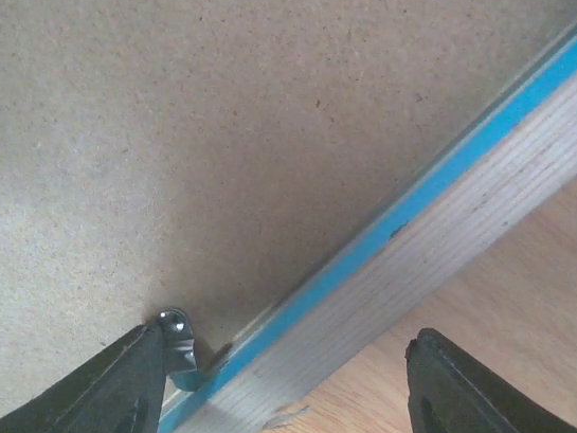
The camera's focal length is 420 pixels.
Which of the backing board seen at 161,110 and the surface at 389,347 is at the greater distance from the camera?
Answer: the surface at 389,347
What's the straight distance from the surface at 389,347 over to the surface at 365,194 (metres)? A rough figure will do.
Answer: 0.04 metres
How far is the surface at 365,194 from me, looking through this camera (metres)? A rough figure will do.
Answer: 0.09 metres
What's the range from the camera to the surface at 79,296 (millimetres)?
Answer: 103 millimetres
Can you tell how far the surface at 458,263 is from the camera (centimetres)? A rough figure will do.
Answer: 9 centimetres
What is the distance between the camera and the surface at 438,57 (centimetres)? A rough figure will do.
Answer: 8 centimetres
